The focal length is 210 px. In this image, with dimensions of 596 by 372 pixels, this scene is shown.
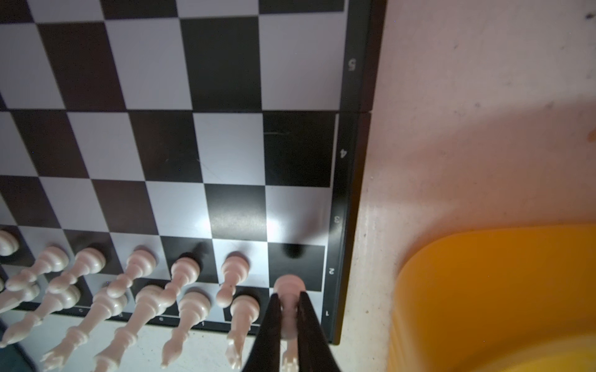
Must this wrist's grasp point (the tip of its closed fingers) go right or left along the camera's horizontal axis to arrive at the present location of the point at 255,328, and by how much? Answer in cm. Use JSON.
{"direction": "left", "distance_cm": 2.1}

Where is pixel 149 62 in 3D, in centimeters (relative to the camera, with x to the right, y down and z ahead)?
(-5.9, -4.9, 8.8)

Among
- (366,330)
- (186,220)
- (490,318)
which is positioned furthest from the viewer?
(366,330)

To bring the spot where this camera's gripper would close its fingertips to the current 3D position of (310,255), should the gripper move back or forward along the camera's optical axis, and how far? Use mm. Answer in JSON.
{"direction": "forward", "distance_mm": 22}

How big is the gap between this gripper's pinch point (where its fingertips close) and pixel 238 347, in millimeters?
42

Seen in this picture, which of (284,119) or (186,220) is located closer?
(284,119)

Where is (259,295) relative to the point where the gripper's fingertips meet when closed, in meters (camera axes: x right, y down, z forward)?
(-0.017, 0.014, 0.036)

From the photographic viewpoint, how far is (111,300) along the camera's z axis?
0.445 feet

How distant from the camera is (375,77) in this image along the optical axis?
0.083 meters

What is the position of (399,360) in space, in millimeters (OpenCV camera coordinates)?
(64, 94, 119)

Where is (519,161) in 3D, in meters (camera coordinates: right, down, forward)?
(0.114, -0.011, 0.102)

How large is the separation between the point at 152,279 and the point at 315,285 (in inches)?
4.08

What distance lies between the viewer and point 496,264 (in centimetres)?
8.8

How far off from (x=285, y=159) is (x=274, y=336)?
0.214 feet

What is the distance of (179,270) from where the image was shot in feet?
0.396

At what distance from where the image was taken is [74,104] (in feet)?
0.322

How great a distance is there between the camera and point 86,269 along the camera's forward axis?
0.125 metres

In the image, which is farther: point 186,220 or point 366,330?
point 366,330

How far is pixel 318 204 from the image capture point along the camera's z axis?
0.104 metres

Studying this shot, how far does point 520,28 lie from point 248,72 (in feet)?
0.366

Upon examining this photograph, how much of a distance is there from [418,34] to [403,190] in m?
0.068

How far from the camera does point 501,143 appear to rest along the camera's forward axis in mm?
100

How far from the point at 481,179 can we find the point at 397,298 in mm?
75

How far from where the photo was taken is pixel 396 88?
9.6 centimetres

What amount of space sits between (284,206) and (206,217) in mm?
43

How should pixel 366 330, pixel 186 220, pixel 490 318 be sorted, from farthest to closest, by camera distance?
pixel 366 330
pixel 186 220
pixel 490 318
